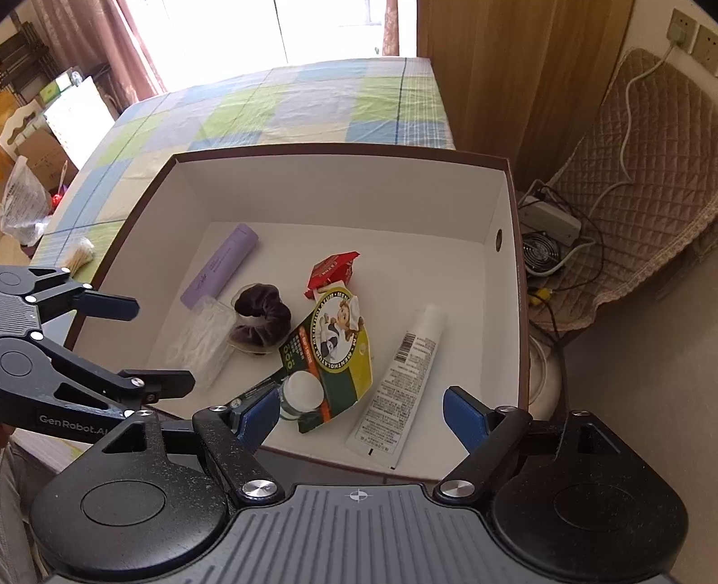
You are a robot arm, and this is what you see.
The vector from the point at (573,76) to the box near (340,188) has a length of 72 cm.
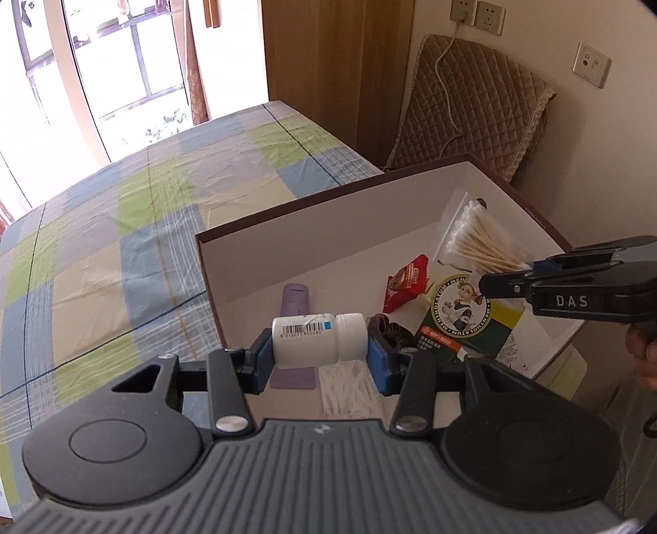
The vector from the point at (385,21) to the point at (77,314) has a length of 99 cm.
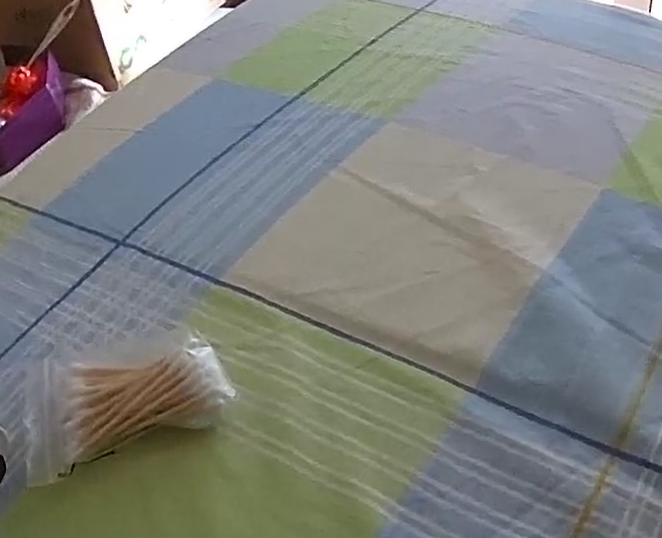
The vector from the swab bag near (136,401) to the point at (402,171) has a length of 21 cm.
